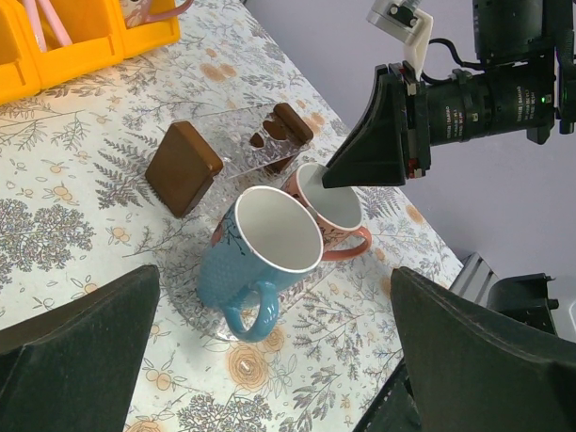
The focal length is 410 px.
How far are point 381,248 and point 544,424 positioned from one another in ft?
1.768

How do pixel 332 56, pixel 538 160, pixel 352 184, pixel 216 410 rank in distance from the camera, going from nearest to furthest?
pixel 216 410
pixel 352 184
pixel 538 160
pixel 332 56

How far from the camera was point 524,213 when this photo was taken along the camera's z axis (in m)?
0.716

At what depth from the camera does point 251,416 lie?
329mm

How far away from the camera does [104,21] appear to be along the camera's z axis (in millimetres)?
433

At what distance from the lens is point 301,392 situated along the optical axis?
371mm

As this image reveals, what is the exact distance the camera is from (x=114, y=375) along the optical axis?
4.29 inches

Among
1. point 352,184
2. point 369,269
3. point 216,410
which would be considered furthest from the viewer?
point 369,269

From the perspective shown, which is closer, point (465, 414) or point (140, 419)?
point (465, 414)

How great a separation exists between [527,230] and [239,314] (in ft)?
2.008

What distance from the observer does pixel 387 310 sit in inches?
20.38

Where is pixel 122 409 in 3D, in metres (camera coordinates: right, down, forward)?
(-0.048, 0.056, 0.115)

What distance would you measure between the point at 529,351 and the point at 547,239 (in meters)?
0.755

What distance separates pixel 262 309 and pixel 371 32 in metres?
0.666

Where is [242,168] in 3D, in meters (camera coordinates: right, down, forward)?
(-0.052, -0.053, 0.459)

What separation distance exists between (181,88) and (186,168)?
21.7 cm

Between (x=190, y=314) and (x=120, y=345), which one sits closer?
(x=120, y=345)

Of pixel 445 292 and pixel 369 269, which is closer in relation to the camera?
pixel 445 292

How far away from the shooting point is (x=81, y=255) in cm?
32.5

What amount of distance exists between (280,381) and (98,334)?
0.293 metres

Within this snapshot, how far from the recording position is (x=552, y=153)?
671 mm

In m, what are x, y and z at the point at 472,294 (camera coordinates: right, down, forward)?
(0.308, 0.131, 0.674)

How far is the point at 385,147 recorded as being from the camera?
375mm
